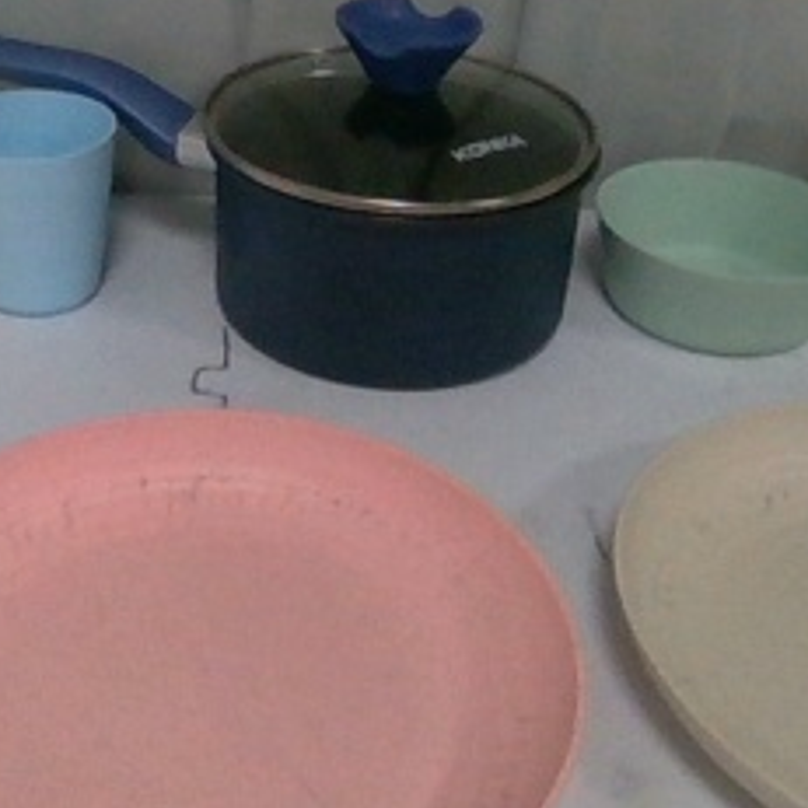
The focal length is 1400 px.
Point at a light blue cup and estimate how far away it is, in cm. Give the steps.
Pixel: (26, 152)
Edges: (27, 92), (27, 313)
Size in pixels = 313 − 92 = 221 px
Real size ≈ 10.2 cm
Distance = focal length × real size ÷ size in pixels = 1400 × 10.2 ÷ 221 = 64.6 cm
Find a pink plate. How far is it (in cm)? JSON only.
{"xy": [204, 694], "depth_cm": 43.5}
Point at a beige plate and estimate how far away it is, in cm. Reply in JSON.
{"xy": [802, 547], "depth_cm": 49.6}
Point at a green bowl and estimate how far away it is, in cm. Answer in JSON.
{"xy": [694, 229], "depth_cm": 68.4}
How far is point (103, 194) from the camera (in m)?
0.62
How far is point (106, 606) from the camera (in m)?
0.47
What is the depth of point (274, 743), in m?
0.42
